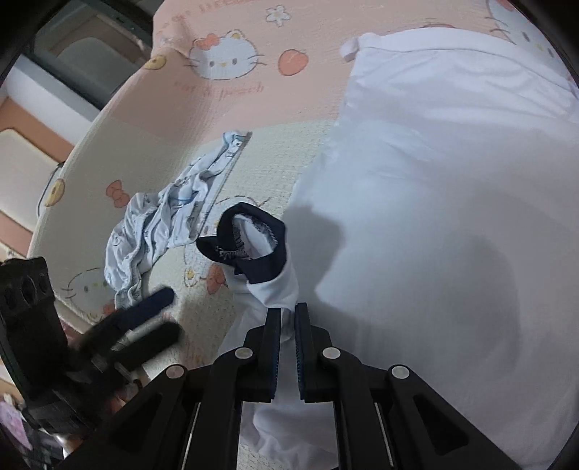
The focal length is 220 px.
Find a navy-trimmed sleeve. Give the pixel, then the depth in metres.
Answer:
[273, 290], 0.114 metres

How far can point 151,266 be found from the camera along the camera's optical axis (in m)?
0.278

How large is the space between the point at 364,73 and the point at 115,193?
0.431 m

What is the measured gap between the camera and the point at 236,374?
0.207ft

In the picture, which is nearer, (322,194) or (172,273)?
(322,194)

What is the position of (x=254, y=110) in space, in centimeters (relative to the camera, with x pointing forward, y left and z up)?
(32.2, 5.8, 23.5)

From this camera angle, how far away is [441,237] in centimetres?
10.3

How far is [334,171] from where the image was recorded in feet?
0.525

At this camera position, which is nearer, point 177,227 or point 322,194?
point 322,194

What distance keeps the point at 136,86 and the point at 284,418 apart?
54.5 centimetres

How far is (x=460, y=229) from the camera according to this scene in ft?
0.323

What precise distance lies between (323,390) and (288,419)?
75 mm

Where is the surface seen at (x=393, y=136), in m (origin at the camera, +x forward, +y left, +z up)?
(0.141, -0.080, 0.087)

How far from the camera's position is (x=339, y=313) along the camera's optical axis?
4.79 inches

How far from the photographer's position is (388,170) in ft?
0.435

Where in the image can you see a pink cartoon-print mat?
[297,32]

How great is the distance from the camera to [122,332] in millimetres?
117

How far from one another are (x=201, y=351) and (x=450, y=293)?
0.197m

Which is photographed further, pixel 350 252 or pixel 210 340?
pixel 210 340
